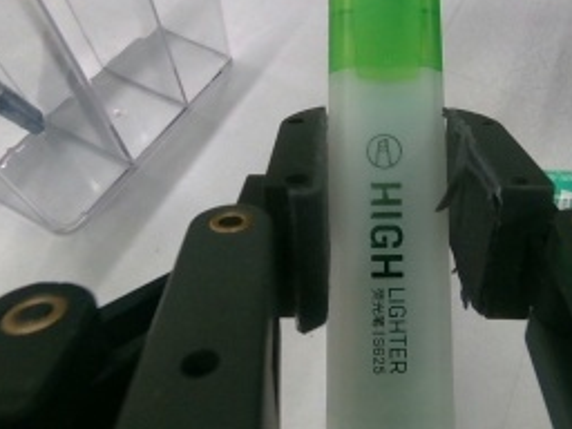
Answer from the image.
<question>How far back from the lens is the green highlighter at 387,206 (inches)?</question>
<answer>3.3 inches.</answer>
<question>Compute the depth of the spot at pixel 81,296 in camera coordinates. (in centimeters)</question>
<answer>6.7 centimeters.</answer>
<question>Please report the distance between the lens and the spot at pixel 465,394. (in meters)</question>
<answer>0.172 meters.</answer>
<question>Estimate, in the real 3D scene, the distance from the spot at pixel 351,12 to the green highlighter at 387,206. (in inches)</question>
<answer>1.4 inches.</answer>
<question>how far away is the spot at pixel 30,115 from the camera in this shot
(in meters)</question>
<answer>0.179 meters.</answer>
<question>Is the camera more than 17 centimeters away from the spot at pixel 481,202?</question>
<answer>No.</answer>
